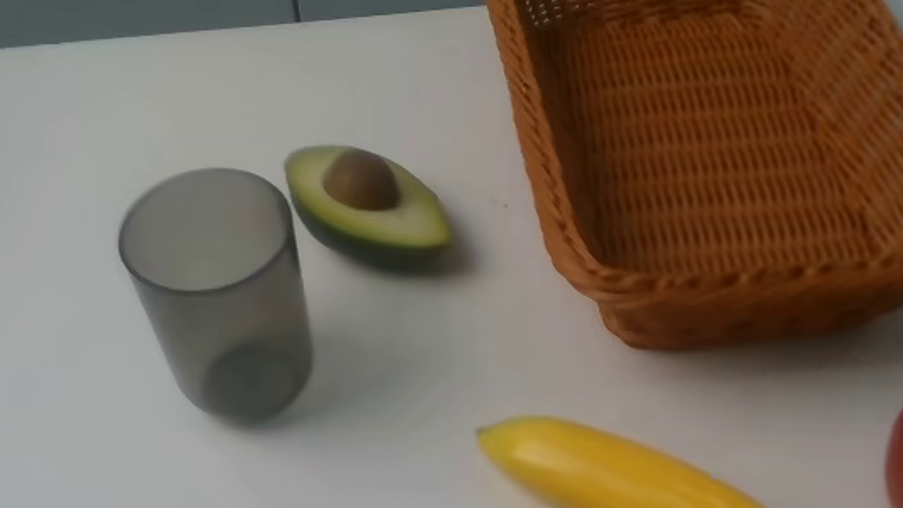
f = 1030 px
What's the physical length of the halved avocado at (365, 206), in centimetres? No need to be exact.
9 cm
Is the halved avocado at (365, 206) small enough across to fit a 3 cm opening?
Nope
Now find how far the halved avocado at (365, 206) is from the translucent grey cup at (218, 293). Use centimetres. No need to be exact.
13 cm
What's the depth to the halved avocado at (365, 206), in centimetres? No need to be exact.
50 cm
